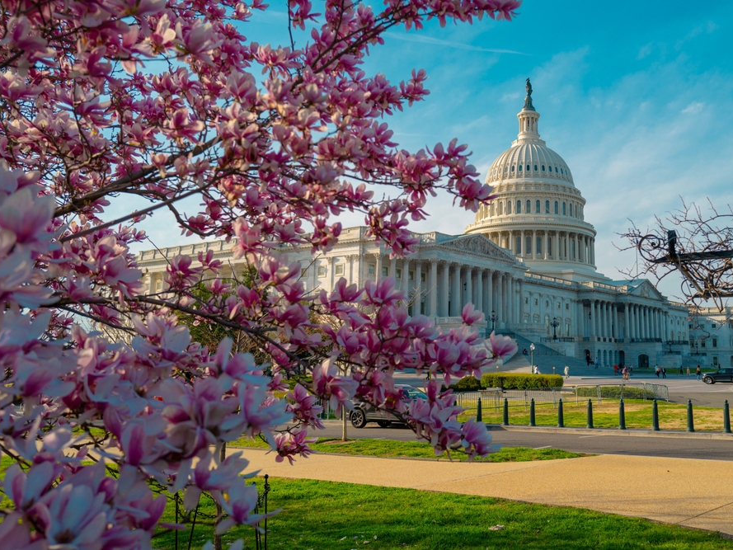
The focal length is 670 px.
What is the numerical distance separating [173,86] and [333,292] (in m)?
2.19

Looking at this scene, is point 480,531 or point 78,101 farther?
point 480,531

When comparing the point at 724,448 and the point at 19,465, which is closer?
the point at 19,465

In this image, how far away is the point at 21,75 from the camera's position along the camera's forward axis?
121 inches

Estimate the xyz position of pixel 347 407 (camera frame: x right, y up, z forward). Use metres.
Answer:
(-0.11, -0.76, 3.81)

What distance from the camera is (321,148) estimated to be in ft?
13.2

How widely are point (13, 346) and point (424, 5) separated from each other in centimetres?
378

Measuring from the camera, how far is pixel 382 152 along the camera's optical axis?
4.41 m

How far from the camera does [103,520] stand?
1.84m

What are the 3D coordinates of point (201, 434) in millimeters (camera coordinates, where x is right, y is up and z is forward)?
(-534, -518, 2153)

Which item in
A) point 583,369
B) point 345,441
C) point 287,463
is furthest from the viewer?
point 583,369

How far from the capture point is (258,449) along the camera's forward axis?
56.5 ft

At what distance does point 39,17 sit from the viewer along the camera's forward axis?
3.34 meters

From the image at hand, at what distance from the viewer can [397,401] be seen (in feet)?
12.1

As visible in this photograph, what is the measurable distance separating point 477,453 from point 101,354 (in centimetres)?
192

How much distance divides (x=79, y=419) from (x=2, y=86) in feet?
8.55

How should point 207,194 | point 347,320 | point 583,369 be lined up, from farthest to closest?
point 583,369 → point 207,194 → point 347,320

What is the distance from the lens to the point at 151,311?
4480 millimetres

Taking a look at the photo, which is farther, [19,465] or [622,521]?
[622,521]

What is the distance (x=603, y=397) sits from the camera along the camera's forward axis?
120 ft

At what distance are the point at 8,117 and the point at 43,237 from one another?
420 cm

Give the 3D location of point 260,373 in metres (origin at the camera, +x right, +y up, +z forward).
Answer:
(-0.48, -0.45, 3.02)

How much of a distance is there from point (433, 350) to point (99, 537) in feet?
6.28
